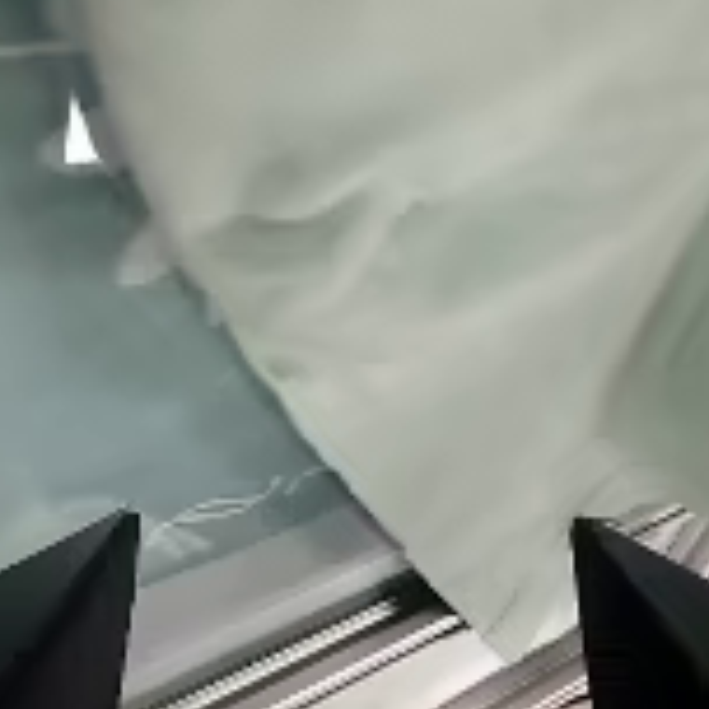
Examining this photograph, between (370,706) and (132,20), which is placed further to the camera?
(370,706)

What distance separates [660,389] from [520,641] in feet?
0.435

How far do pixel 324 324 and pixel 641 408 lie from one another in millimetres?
148

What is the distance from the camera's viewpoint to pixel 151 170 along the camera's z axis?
6.69 inches

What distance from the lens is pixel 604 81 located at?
0.221m

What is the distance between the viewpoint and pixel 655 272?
0.296m

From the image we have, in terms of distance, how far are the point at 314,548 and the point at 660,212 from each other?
0.397 feet

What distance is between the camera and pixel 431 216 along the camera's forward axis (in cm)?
21.7

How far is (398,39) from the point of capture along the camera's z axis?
182mm

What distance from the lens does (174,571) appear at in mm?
255

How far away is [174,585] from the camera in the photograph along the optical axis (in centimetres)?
25.9

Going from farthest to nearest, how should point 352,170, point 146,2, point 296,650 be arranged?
1. point 296,650
2. point 352,170
3. point 146,2

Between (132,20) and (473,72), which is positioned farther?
(473,72)

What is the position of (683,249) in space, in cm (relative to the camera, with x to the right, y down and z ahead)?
(8.7, -2.8, 29.6)

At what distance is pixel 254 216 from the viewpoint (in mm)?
189

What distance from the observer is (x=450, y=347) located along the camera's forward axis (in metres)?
0.257

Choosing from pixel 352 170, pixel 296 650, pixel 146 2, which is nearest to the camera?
pixel 146 2

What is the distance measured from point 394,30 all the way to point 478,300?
0.083 m

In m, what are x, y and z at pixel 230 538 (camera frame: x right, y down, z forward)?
(-0.029, 0.043, 0.260)

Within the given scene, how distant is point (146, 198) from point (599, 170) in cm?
11.3

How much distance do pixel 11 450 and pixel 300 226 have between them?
0.209ft

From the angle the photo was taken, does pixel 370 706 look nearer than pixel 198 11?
No

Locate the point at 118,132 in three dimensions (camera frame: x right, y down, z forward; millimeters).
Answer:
(-34, -32, 162)
